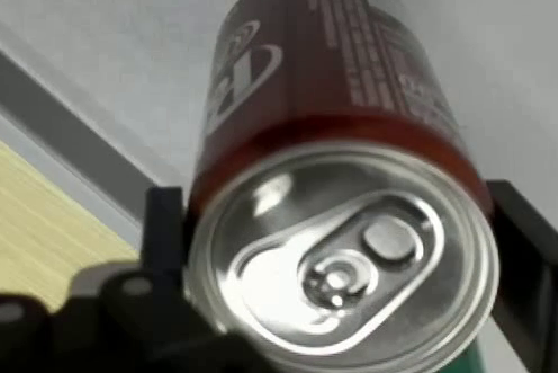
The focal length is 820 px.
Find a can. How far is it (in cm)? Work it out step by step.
Position in the image: (343, 242)
Opposite edges: (194, 179), (484, 183)
Size in the image = sqrt((484 - 194)^2 + (183 - 179)^2) = 290 px
True size: about 5.0 cm
Depth = focal length * true size / size in the image = 820 * 5.0 / 290 = 14.1 cm
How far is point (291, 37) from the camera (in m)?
0.177
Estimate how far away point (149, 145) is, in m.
0.314
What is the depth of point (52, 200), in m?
0.335
